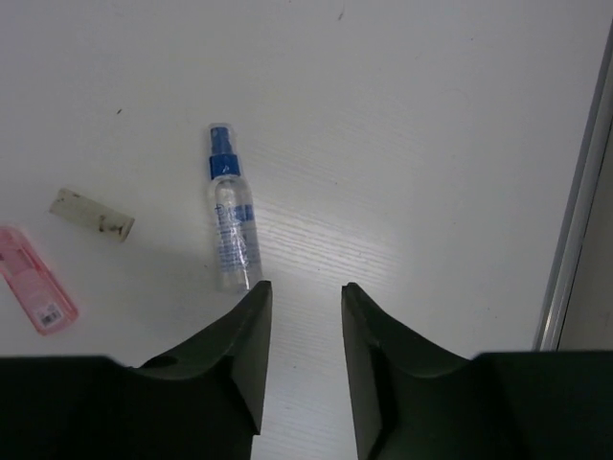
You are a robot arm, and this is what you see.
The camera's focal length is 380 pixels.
- Let me know whether the surface at (44, 80) is farther from the camera than 40 centimetres.
Options: No | Yes
- No
- How far away from the viewer does the surface at (418, 193) sit?
Options: 68.9 centimetres | 33.7 centimetres | 140.6 centimetres
- 33.7 centimetres
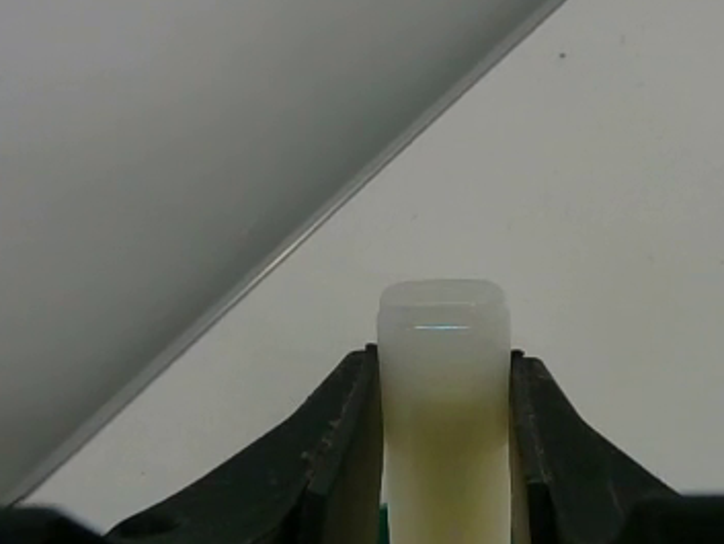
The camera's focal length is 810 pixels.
- Let me know whether the surface at (329, 97) is farther from the camera than 100 centimetres.
Options: Yes | No
- No
- How far away from the viewer does the surface at (663, 148) sit?
Options: 40.3 centimetres | 311.9 centimetres | 79.7 centimetres | 157.6 centimetres
- 40.3 centimetres
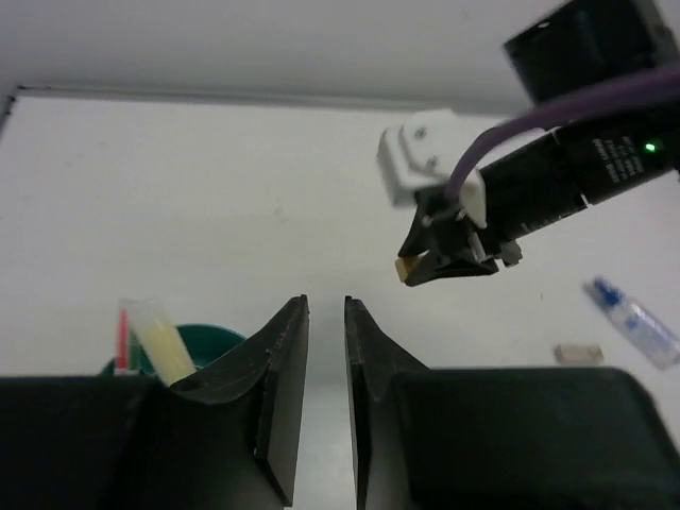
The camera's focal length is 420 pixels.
- Let me know whether the surface at (540, 238) is farther from the camera than 34 centimetres.
Options: Yes | No
- Yes
- How far away from the viewer does the surface at (65, 342) sit?
Options: 80.2 centimetres | 40.8 centimetres | 57.2 centimetres
- 40.8 centimetres
